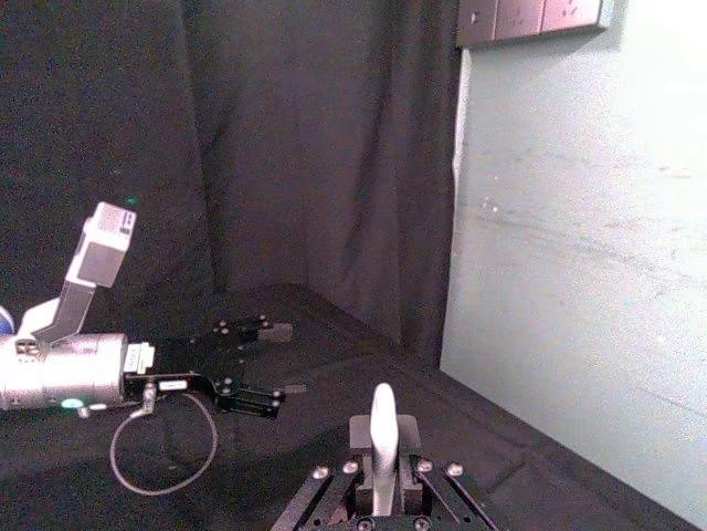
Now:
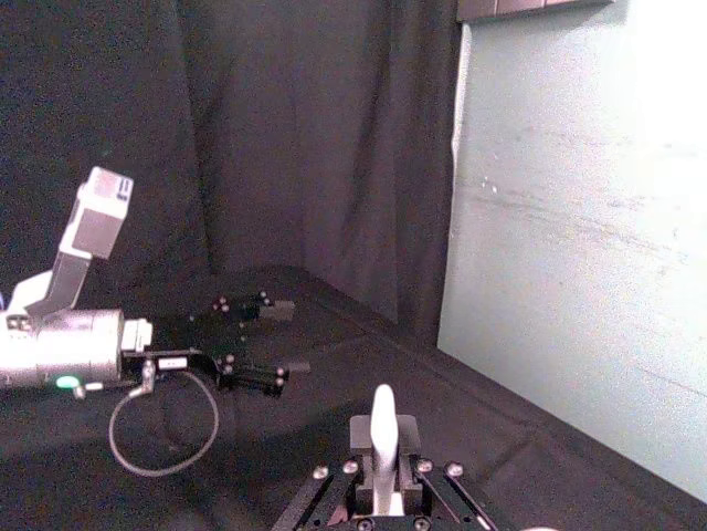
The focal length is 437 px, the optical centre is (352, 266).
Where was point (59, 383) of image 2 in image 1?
[64, 404]
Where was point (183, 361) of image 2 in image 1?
[183, 383]
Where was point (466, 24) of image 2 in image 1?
[466, 49]
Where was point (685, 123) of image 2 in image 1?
[680, 146]
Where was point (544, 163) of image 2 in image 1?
[543, 183]
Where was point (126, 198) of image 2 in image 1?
[129, 231]
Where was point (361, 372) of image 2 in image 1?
[360, 392]
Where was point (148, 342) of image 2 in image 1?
[150, 365]
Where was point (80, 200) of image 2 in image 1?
[85, 234]
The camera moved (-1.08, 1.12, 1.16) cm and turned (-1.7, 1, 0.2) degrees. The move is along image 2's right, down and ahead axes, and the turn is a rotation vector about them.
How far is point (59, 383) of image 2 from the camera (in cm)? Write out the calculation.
In image 1: (64, 404)
Lens distortion: small
With the camera's turn undone = (64, 404) rotated by (1.7, -1, -0.2) degrees = (56, 392)
Shift in y = 392 - 383 = 9 px, too small to triangulate
Estimated depth ≈ 33.0 cm
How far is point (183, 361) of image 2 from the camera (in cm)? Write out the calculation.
In image 1: (183, 383)
Lens distortion: small
With the camera's turn undone = (183, 383) rotated by (1.7, -1, -0.2) degrees = (176, 371)
Shift in y = 371 - 361 = 10 px
Pixels from centre = 371 - 266 = 105 px
Depth = (focal length * move down - pixels from centre * move ahead) / shift = (437 * 1.12 - 105 * 1.16) / 10 = (489.44 - 121.8) / 10 = 367.64 / 10 = 36.8 cm
